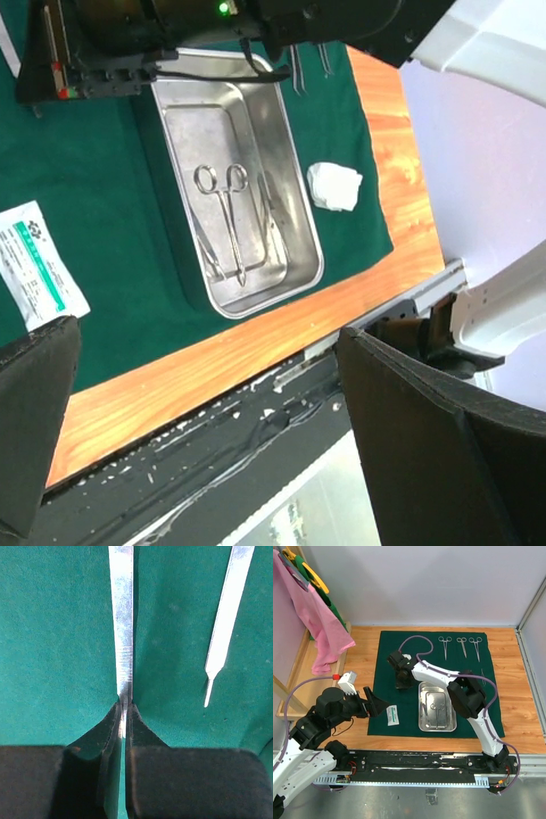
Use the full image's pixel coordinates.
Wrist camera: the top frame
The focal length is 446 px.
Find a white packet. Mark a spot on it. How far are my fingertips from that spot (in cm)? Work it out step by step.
Where the fingertips would meet: pixel (206, 332), depth ≈ 14.9 cm
White packet: pixel (32, 264), depth ≈ 32.2 cm
Ahead = object depth - fingertip depth = 32.2 - 14.9 = 17.3 cm
Right of the fingertips ≈ -12.7 cm
Down from the fingertips ≈ -2.8 cm
Straight-line distance = √(ahead² + right² + down²) = √(17.3² + (-12.7)² + (-2.8)²) = 21.6 cm
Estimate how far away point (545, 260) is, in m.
0.343
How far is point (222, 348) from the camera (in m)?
0.429
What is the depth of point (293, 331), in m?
0.494
